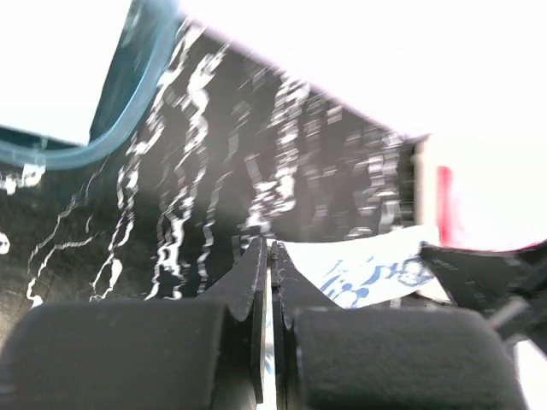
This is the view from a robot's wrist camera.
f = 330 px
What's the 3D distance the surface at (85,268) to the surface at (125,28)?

Roughly 25.4 centimetres.

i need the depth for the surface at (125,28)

Roughly 34.9 centimetres.

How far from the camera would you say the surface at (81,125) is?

Roughly 31.6 centimetres.

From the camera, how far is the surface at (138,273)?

Roughly 35.4 centimetres.

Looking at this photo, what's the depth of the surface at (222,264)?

Roughly 40.1 centimetres.

